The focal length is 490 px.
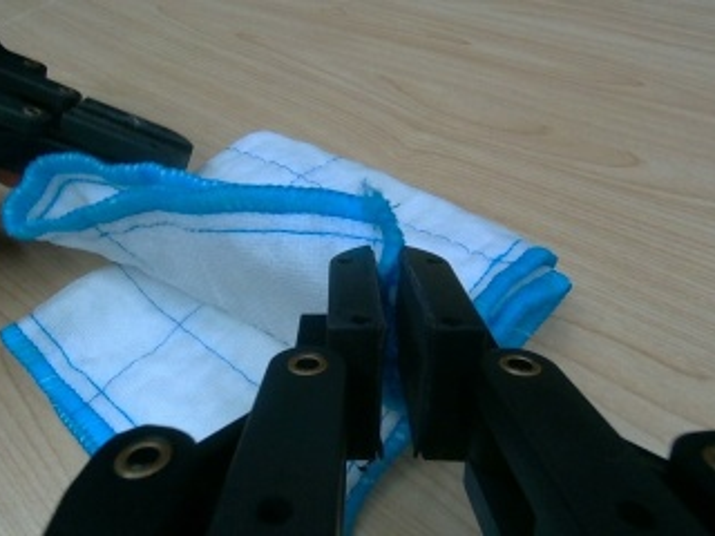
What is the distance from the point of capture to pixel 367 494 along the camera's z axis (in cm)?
13.6

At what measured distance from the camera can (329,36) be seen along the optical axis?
1.032ft

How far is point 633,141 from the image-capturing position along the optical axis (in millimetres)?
228

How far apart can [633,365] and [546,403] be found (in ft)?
0.383

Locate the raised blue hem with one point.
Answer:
(199, 199)

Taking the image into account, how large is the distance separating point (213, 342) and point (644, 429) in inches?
5.42

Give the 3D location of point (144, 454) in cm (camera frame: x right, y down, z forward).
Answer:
(-2.4, 2.1, 5.4)

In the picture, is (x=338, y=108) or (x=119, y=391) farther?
(x=338, y=108)

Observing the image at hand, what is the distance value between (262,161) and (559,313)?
0.131 m

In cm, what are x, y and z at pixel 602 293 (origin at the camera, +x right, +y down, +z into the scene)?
(8.7, 0.9, 17.7)

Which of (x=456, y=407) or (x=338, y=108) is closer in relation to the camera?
(x=456, y=407)

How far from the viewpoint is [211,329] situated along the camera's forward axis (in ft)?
0.555

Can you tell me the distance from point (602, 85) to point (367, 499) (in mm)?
237

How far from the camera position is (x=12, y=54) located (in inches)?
6.90

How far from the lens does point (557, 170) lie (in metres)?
0.219

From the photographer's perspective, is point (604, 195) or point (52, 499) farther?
point (604, 195)

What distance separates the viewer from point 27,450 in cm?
15.0

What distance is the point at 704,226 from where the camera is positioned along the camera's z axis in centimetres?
19.4
